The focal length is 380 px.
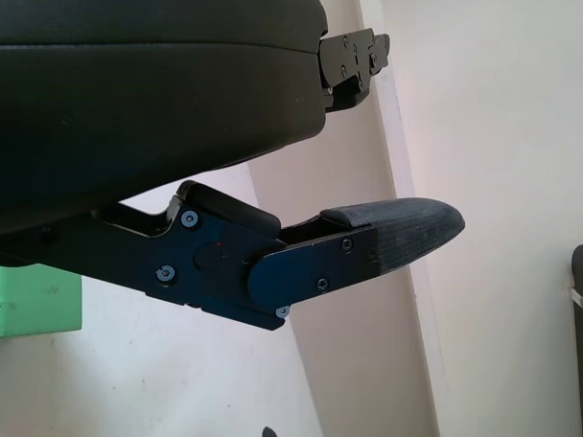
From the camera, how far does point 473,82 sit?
2.138 feet

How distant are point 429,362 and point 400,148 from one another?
44.5 cm

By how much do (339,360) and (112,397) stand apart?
0.583 m

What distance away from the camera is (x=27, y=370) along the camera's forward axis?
188mm

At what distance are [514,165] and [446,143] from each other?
5.35 inches

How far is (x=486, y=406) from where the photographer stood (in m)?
0.839

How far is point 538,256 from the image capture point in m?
0.741

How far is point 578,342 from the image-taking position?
0.800m

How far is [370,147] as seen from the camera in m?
0.656

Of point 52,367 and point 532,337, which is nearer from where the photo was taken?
point 52,367

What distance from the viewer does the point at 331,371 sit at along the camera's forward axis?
76.2 centimetres

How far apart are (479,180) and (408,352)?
364 millimetres

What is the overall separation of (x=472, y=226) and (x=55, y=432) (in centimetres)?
71.9

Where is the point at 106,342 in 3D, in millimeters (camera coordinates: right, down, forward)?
(-120, 81, 244)

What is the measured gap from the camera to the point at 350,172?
66.8 centimetres

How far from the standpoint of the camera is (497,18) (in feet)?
2.044

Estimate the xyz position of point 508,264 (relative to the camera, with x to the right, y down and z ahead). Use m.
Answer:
(0.435, 0.093, 0.747)

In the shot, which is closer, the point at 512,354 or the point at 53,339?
the point at 53,339

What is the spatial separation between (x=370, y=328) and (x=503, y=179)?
37.8 cm

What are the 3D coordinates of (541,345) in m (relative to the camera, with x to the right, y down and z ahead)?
(0.534, 0.272, 0.798)

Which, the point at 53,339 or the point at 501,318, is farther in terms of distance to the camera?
the point at 501,318
